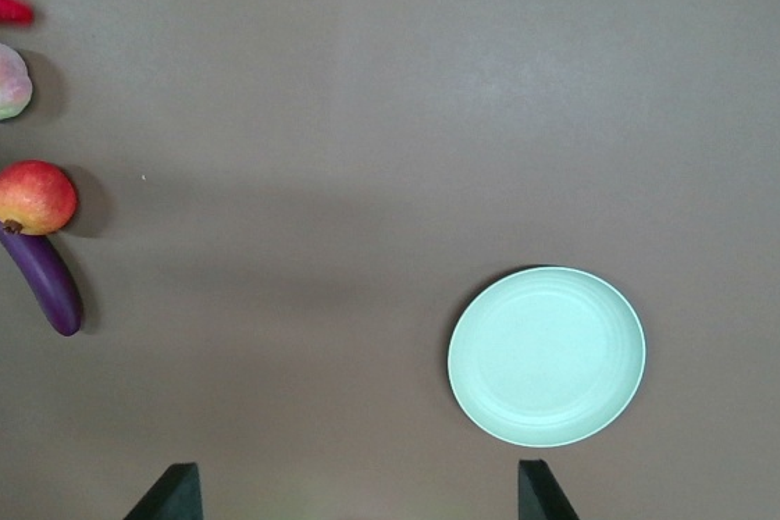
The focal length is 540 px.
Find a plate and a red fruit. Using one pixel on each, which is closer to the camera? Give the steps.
Plate: pixel (548, 345), depth ≈ 62.9 cm
Red fruit: pixel (32, 196), depth ≈ 55.7 cm
Comparison: 55.7 < 62.9
Closer: red fruit
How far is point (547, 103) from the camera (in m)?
0.562
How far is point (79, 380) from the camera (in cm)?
68.0
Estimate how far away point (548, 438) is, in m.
0.644
